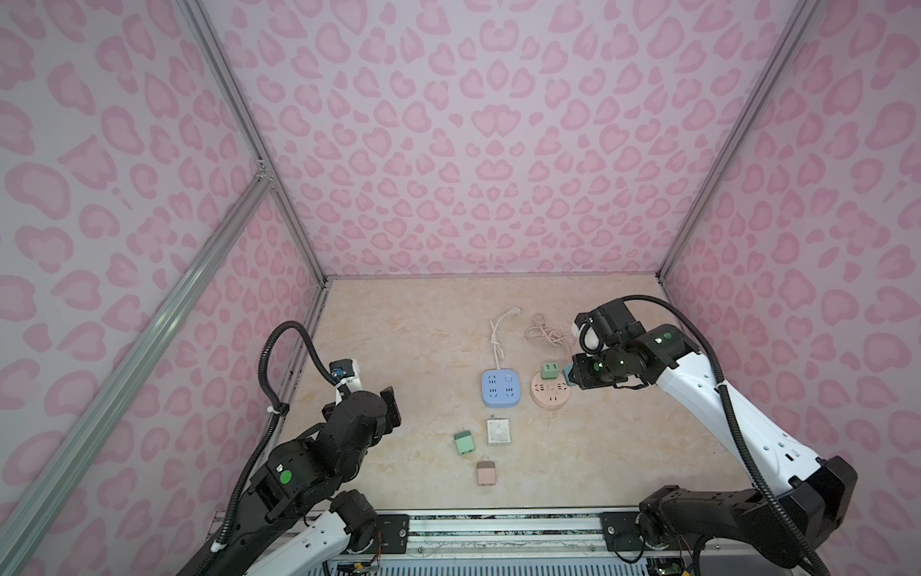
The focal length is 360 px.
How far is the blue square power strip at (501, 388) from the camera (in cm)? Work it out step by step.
True size ≈ 10.2 cm
Opposite edges: (501, 368), (501, 407)
Size in pixels = 407 − 368 = 39 px
Depth = focal length × true size ÷ size in pixels = 360 × 10.2 ÷ 39 = 94.2 cm
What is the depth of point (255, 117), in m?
0.87
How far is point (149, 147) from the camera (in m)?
0.63
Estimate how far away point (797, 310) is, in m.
0.77
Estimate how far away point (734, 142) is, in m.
0.89
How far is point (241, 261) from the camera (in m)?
0.87
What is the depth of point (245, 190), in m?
0.88
